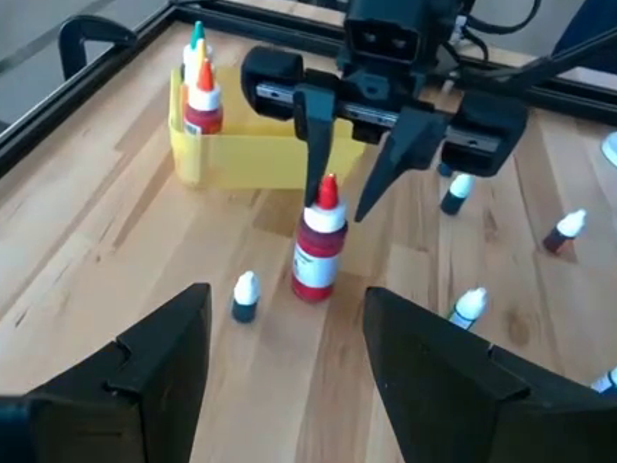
(1) How far is the fingertip position from the yellow tray at pixel (265, 156)? (Unit: inches) No need to be exact. Reply in plain English.
Solution: Looks like 13 inches.
